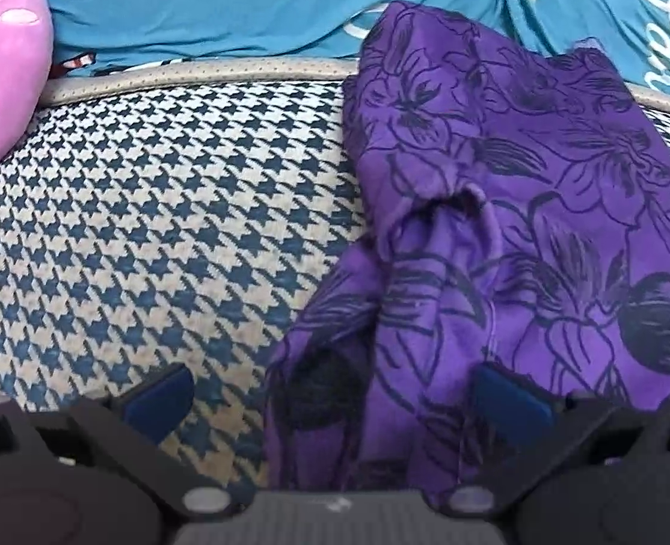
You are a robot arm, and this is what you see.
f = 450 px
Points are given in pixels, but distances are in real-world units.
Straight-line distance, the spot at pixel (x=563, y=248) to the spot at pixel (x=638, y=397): 0.075 meters.
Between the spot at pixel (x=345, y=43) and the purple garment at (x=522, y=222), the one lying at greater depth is the spot at pixel (x=345, y=43).
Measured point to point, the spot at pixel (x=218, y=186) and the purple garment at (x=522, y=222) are 0.179 meters apart.
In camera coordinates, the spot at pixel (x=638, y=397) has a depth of 0.150 meters.
